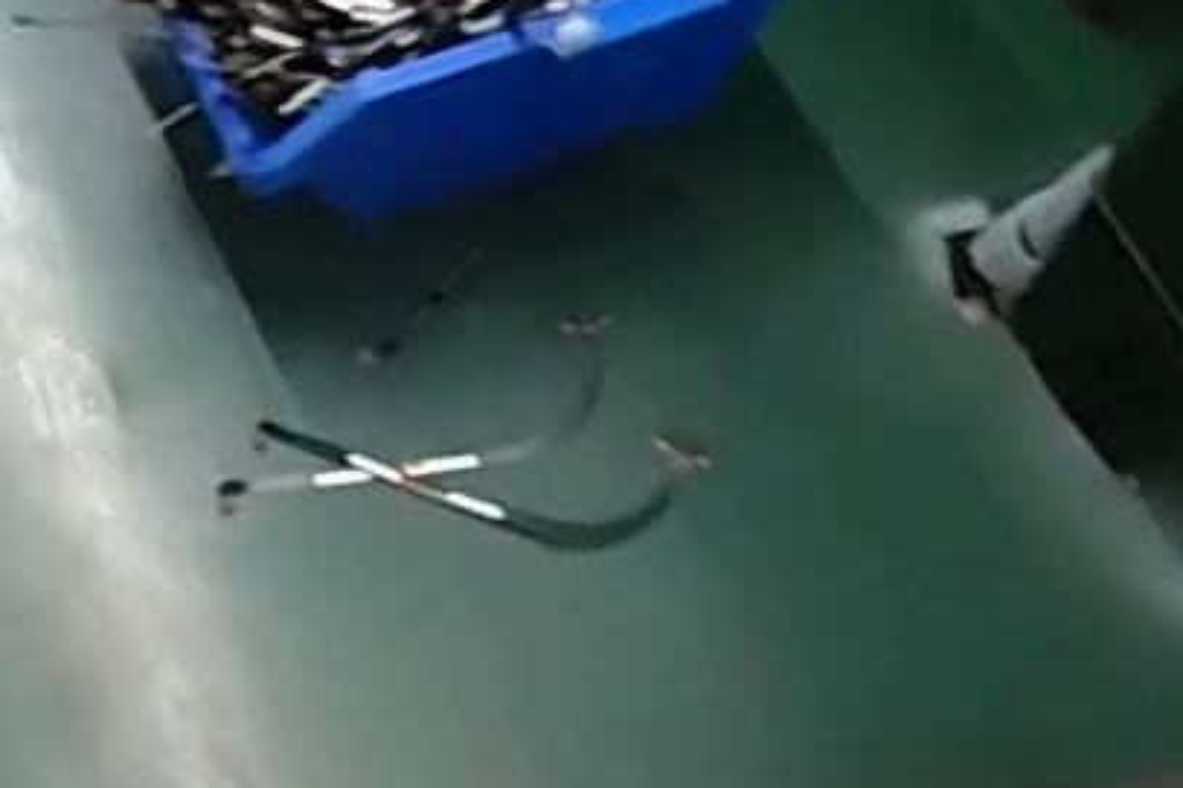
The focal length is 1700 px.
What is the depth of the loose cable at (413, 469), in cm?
33.1
